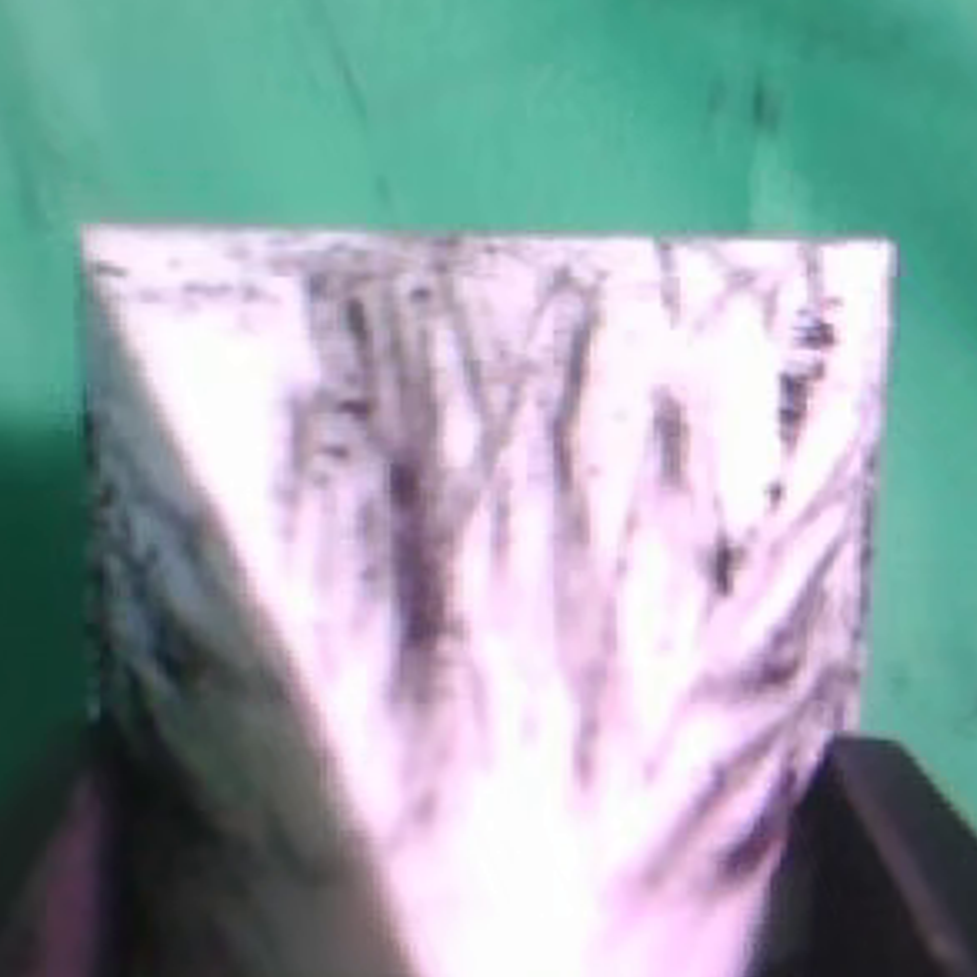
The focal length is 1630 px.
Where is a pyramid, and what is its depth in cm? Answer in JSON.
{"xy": [478, 561], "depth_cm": 10.0}
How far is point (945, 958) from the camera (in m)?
0.086
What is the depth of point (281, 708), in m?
0.098
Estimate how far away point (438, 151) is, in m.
0.183
